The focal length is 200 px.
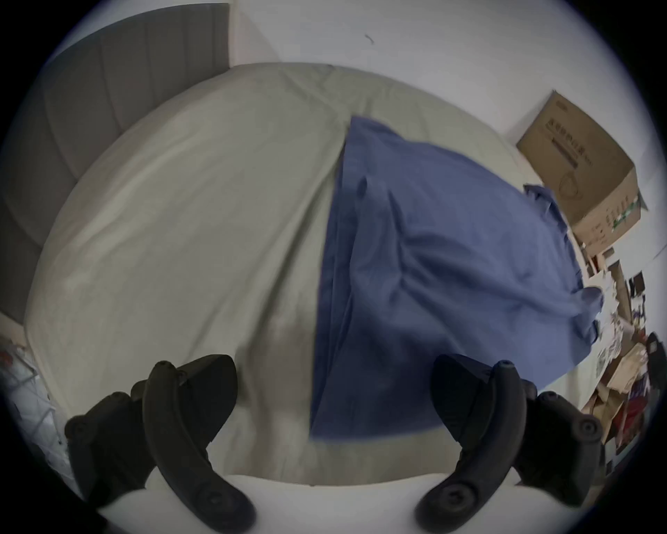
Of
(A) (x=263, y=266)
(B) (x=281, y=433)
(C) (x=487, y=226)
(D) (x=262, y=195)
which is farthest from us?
(C) (x=487, y=226)

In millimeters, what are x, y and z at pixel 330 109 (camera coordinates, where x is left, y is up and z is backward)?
(5, 255, -253)

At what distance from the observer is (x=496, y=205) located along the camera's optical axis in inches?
8.35

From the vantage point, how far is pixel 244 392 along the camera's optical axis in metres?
0.09

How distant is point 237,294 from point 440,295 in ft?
0.48

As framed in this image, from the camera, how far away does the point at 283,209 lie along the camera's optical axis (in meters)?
0.15

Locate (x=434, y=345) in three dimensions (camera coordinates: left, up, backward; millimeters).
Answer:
(-75, -57, -127)

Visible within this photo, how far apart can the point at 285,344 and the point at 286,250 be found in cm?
6.3

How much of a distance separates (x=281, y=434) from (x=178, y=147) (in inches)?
12.80

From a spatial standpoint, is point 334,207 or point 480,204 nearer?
point 334,207

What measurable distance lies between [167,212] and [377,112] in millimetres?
354

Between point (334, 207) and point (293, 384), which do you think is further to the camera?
point (334, 207)

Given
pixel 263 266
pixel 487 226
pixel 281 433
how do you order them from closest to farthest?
1. pixel 281 433
2. pixel 263 266
3. pixel 487 226

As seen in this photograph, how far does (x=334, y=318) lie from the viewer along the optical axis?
0.388 ft

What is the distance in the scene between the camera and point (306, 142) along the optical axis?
0.644 feet

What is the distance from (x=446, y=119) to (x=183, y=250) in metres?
0.61

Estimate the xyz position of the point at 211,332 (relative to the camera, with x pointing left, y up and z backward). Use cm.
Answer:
(7.4, -3.9, -10.2)

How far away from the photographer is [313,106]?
252mm

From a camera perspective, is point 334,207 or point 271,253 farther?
point 334,207

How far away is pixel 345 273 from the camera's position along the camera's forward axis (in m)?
0.13

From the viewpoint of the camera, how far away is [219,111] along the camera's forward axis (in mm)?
228

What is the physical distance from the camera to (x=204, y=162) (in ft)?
0.54

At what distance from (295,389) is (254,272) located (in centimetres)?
7.7
